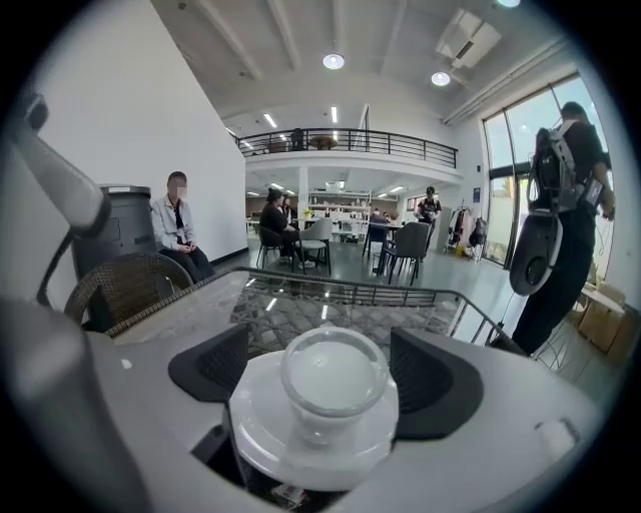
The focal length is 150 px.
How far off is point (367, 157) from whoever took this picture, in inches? 143.0 inches.
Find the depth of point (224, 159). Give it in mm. Looks like 2018 millimeters.
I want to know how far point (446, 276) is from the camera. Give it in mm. Around 2064 millimeters.
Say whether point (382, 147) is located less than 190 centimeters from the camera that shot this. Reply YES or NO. NO.
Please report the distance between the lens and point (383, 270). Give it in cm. Roughly 208.7 centimeters from the viewpoint.
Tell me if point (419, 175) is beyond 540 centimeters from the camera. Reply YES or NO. NO.
